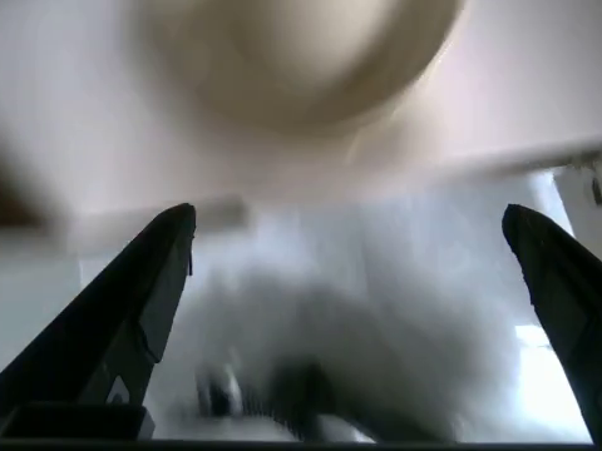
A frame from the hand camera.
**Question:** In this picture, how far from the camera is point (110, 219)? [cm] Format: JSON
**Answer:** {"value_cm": 26.9}

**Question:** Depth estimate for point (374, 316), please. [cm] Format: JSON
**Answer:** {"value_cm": 65.2}

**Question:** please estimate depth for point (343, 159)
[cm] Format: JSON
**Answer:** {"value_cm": 22.7}

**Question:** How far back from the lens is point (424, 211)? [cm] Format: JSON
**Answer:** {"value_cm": 60.9}

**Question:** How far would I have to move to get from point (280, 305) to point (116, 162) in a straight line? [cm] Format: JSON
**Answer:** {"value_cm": 48.0}

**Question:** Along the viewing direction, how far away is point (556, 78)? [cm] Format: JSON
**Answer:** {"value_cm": 19.4}

